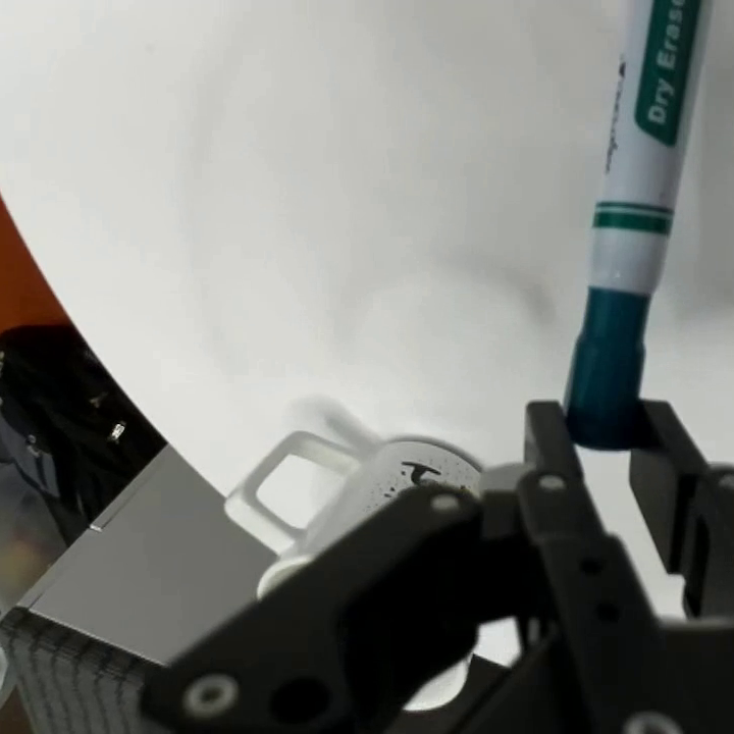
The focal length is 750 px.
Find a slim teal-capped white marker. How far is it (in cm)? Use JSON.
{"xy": [661, 64], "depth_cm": 15.1}
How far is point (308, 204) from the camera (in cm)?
30.1
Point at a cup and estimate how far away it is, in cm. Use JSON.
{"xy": [407, 462], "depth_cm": 34.0}
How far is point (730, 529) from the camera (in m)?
0.112
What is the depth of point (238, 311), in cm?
34.6
